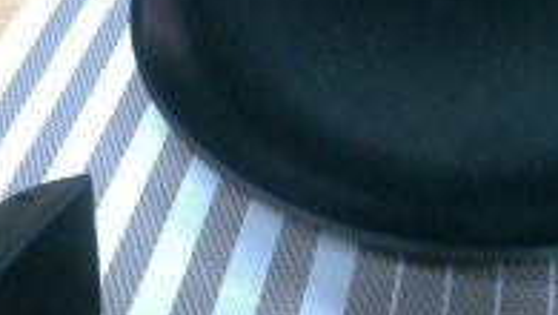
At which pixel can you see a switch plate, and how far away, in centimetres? I can't see the switch plate here.
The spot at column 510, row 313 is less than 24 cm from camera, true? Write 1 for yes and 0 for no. 1
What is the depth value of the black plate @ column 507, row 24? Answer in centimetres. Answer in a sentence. I'd say 21.1 cm.
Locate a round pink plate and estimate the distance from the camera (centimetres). This photo doesn't show any round pink plate.
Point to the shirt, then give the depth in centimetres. I can't find the shirt in this picture.
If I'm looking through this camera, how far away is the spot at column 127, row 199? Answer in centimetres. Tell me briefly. About 19.0 cm.
